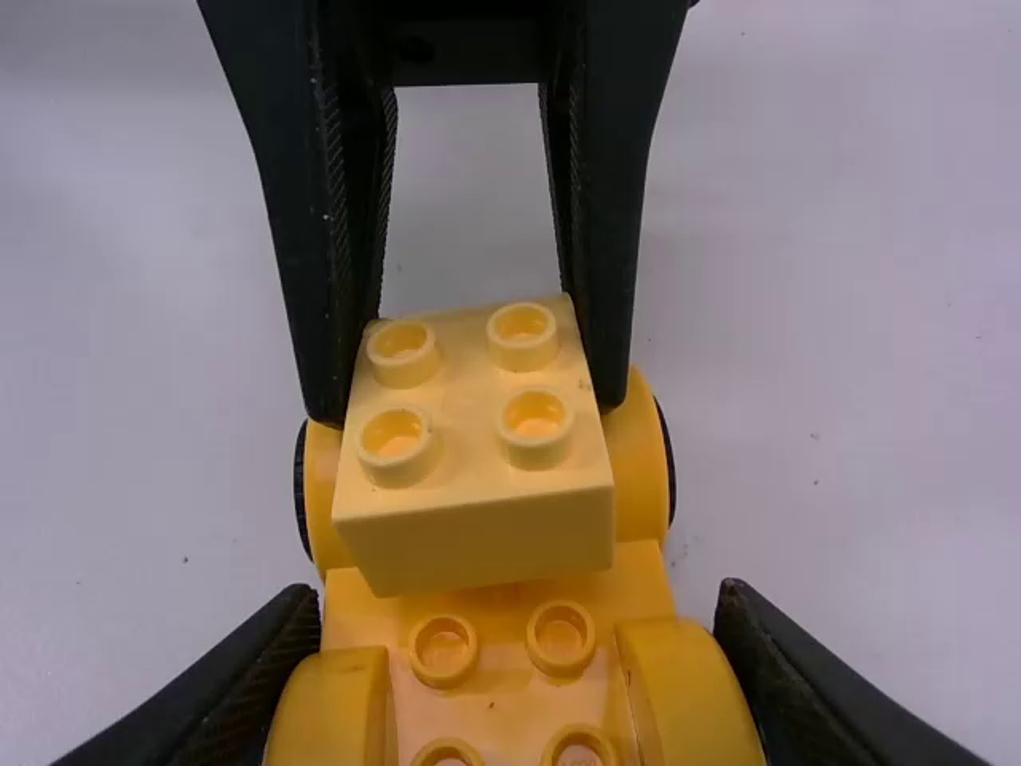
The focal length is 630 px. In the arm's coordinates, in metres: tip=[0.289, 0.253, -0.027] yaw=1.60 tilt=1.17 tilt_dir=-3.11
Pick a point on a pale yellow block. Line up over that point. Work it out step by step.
Pale yellow block: pixel (477, 546)
Where the gripper would land: (516, 620)
Gap right in the image ~ -0.005 m
Gap up in the image ~ 0.001 m
Image right, in the arm's axes = (cos(yaw), sin(yaw)) = (cos(1.60), sin(1.60)) = (-0.029, 1.000)
Image up, in the arm's axes = (-sin(yaw), cos(yaw)) = (-1.000, -0.029)
Move = gap right * image right + gap up * image up = -0.005 * (-0.029, 1.000) + 0.001 * (-1.000, -0.029) = (-0.001, -0.005) m
New position = tip + move = (0.289, 0.253) + (-0.001, -0.005) = (0.288, 0.248) m
Distance to move = sqrt((-0.001)**2 + (-0.005)**2) = 0.005 m
Lined up before the move (within 0.02 m)? 0.005 < 0.02, so yes
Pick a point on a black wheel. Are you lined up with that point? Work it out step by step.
Black wheel: pixel (670, 471)
Where the gripper would land: (516, 620)
Gap right in the image ~ 0.026 m
Gap up in the image ~ 0.022 m
Image right, in the arm's axes = (cos(yaw), sin(yaw)) = (cos(1.60), sin(1.60)) = (-0.029, 1.000)
Image up, in the arm's axes = (-sin(yaw), cos(yaw)) = (-1.000, -0.029)
Move = gap right * image right + gap up * image up = 0.026 * (-0.029, 1.000) + 0.022 * (-1.000, -0.029) = (-0.023, 0.025) m
New position = tip + move = (0.289, 0.253) + (-0.023, 0.025) = (0.266, 0.278) m
Distance to move = sqrt((-0.023)**2 + 0.025**2) = 0.034 m
Lined up (within 0.02 m)? 0.034 >= 0.02, so no
